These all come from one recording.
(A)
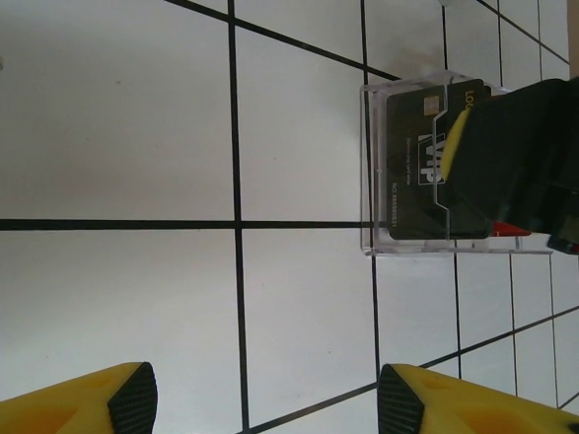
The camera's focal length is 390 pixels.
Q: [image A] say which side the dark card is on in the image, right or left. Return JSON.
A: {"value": "right"}
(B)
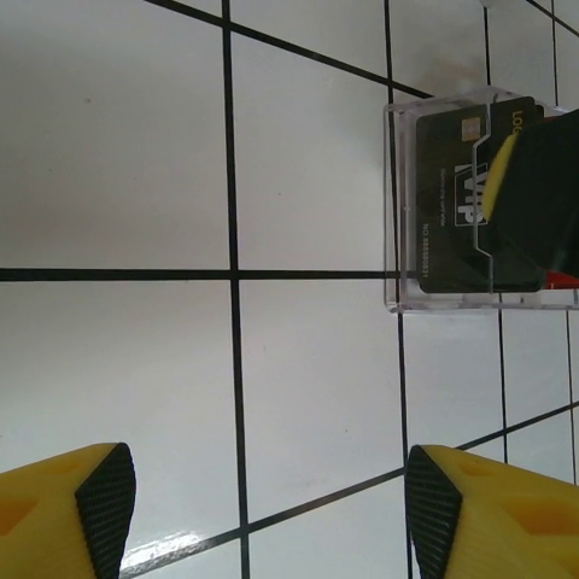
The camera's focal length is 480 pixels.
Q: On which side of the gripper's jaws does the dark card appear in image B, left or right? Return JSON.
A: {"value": "right"}
